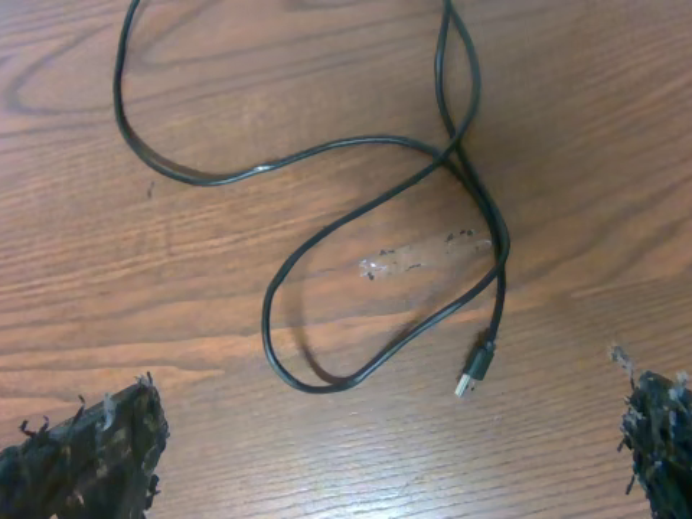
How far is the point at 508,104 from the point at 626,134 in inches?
2.93

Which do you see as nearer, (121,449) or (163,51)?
(121,449)

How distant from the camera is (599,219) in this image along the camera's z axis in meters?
0.27

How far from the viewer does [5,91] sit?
1.288 feet

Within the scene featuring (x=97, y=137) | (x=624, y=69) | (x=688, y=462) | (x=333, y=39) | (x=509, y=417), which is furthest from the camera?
(x=97, y=137)

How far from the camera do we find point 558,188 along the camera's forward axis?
0.28m

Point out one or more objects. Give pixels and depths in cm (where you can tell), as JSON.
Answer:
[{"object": "cable", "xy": [356, 216]}, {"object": "small USB plug", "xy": [473, 366], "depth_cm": 25.9}]

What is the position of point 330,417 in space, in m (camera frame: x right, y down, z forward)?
(-0.008, 0.093, 0.278)

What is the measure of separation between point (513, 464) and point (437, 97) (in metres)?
0.23

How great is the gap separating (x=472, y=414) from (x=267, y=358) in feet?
0.42

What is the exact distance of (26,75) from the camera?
1.284 ft

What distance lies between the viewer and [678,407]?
0.229 feet

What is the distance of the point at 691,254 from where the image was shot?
0.822ft

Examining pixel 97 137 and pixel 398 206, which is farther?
pixel 97 137

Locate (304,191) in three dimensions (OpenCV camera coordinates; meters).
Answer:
(-0.026, -0.045, 0.314)

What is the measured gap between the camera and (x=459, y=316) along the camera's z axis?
0.27m

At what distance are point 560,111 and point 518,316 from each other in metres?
0.13

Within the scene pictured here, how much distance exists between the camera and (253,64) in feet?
1.13
